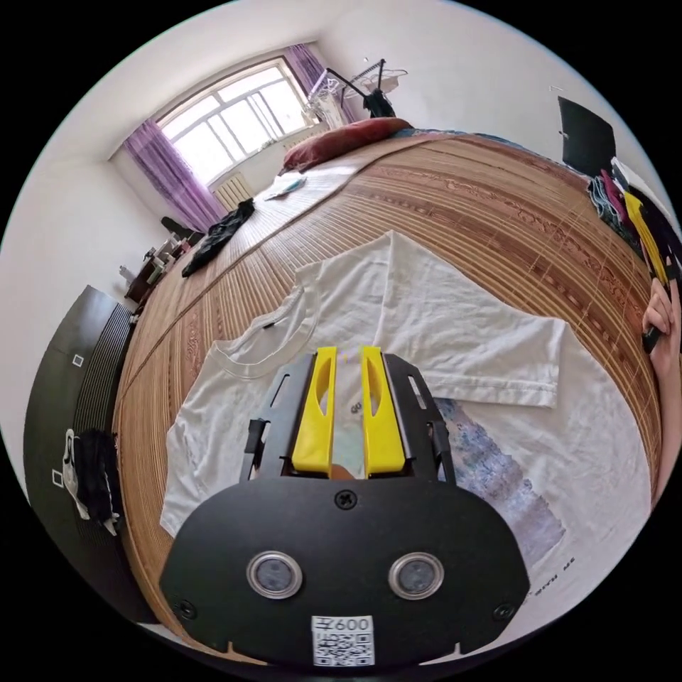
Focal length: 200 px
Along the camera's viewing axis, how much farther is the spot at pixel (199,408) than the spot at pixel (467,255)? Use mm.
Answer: ~54 millimeters.
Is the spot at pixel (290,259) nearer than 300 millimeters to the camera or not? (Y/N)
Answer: N.
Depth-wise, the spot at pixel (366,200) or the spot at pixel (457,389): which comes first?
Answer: The spot at pixel (457,389).
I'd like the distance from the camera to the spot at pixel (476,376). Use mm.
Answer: ~188 millimeters.
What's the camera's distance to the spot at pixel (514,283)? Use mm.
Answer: ~209 millimeters.
